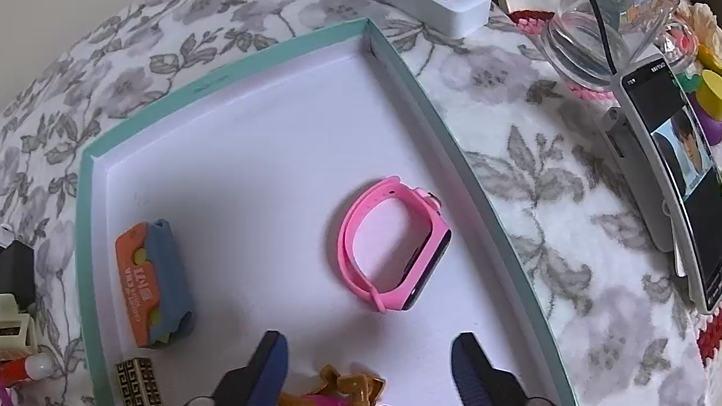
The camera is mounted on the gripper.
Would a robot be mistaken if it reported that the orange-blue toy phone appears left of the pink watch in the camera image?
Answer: no
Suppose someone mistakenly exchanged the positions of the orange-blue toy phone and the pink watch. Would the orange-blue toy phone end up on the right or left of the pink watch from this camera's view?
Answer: right
